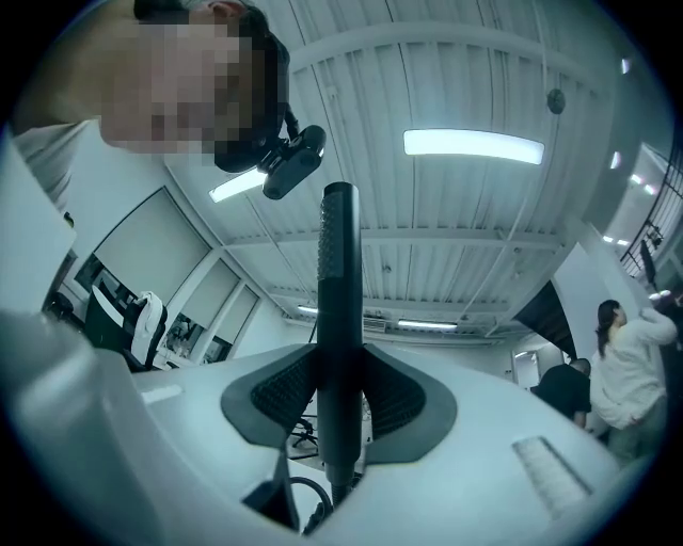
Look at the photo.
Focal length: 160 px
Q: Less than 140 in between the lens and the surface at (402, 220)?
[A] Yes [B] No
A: A
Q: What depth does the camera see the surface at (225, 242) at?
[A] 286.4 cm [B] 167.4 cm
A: A
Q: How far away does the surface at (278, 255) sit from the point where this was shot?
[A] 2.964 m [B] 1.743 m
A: A
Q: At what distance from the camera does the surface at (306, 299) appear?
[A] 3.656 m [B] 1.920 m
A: A
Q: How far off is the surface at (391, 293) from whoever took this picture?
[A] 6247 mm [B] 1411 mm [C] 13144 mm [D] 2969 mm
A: D
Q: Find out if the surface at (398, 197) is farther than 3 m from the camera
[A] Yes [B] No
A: B
